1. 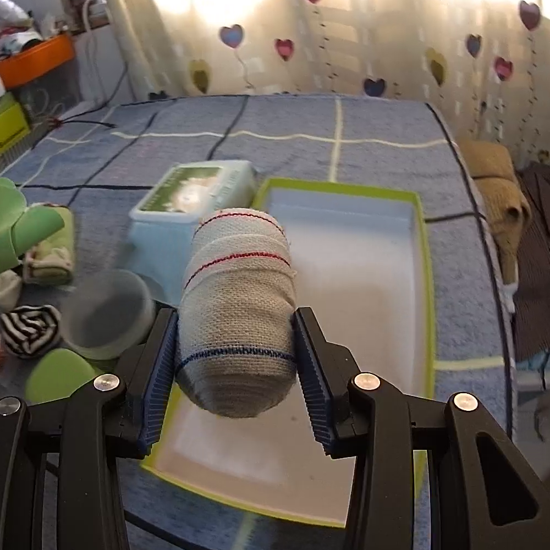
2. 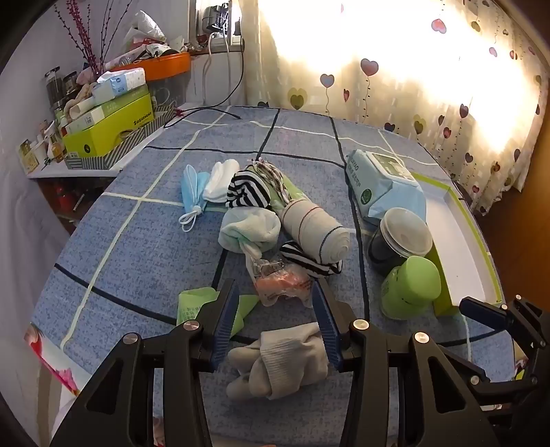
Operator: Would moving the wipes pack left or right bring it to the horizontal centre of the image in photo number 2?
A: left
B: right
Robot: A
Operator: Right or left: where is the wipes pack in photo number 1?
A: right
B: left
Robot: B
